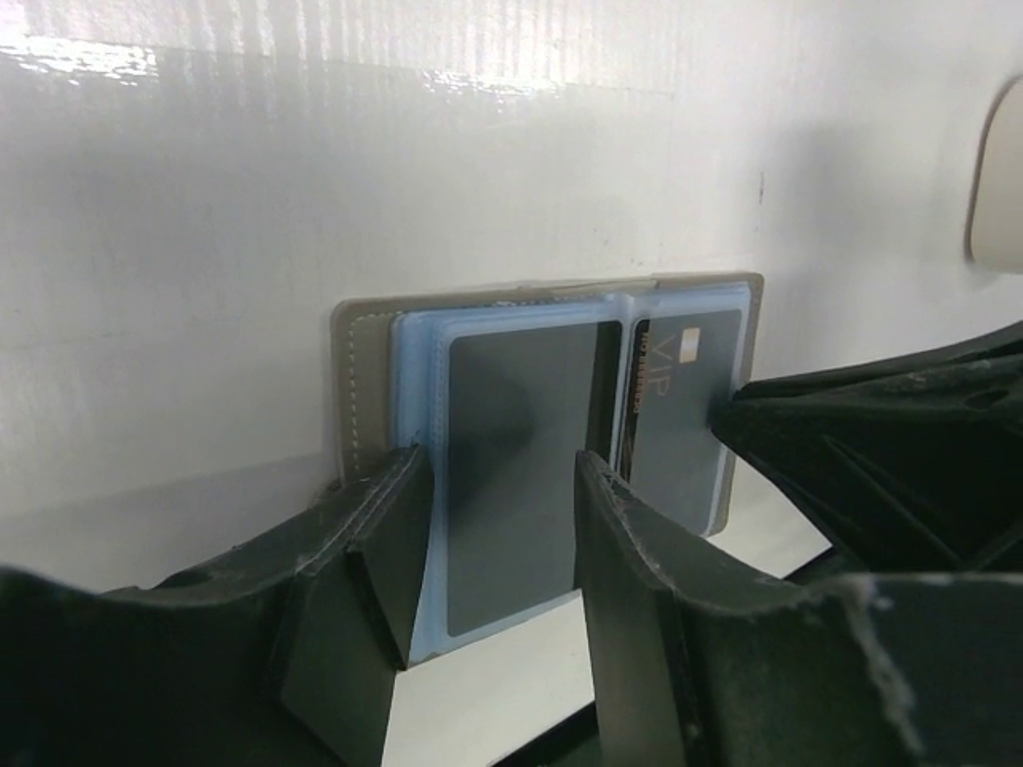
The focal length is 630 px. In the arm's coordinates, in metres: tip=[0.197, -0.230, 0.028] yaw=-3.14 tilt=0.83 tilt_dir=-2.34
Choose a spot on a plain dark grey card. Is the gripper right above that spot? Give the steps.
Plain dark grey card: at (512, 448)
Going straight down, the gripper lands at: (481, 446)
Gap right in the picture ≈ 0.010 m
Gap up in the picture ≈ -0.003 m
Picture right, in the arm's axes = (cos(yaw), sin(yaw)) = (cos(-3.14), sin(-3.14)) = (-1.000, -0.002)
Picture up, in the arm's axes = (-sin(yaw), cos(yaw)) = (0.002, -1.000)
Move = gap right × picture right + gap up × picture up = 0.010 × (-1.000, -0.002) + (-0.003) × (0.002, -1.000) = (-0.010, 0.003) m
Target = tip + move = (0.197, -0.230) + (-0.010, 0.003) = (0.187, -0.227) m
Distance to move = √((-0.010)² + 0.003²) = 0.010 m
Lined up (within 0.02 m)? 0.010 < 0.02, so yes
